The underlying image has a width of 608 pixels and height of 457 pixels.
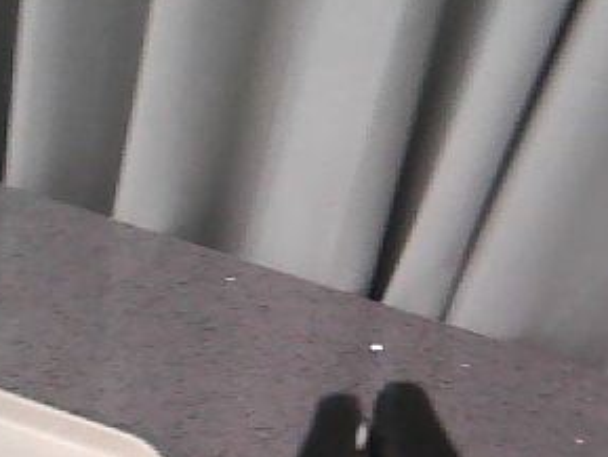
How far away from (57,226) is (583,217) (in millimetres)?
338

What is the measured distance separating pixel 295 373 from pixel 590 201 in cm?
20.7

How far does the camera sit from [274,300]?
66.0 cm

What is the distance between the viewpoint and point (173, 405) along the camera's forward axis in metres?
0.558

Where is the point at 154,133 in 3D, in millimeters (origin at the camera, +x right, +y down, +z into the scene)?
(-97, -62, 681)

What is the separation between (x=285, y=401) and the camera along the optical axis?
22.68 inches

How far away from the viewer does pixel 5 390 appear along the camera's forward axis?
545 mm

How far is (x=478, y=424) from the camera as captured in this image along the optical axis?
59.0 centimetres

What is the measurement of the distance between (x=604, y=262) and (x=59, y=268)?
1.122 feet

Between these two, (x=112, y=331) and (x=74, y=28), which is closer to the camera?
(x=112, y=331)

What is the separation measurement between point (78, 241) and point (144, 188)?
57mm

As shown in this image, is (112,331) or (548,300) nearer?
(112,331)

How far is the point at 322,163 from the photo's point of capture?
65.7 centimetres

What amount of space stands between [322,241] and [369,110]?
0.329 feet

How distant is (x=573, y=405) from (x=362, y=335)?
5.26 inches

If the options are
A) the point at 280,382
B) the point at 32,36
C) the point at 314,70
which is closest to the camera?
the point at 280,382

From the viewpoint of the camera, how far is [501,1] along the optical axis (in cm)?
57.9

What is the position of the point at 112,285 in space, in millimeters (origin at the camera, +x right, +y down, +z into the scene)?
(-116, 34, 644)

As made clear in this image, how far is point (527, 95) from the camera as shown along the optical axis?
602mm

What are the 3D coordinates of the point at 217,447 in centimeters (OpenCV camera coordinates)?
(-4.3, 11.1, 53.5)

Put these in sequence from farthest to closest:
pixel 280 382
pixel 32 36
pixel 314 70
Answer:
pixel 32 36
pixel 314 70
pixel 280 382

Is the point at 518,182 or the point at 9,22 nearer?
the point at 518,182

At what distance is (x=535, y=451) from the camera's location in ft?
1.898
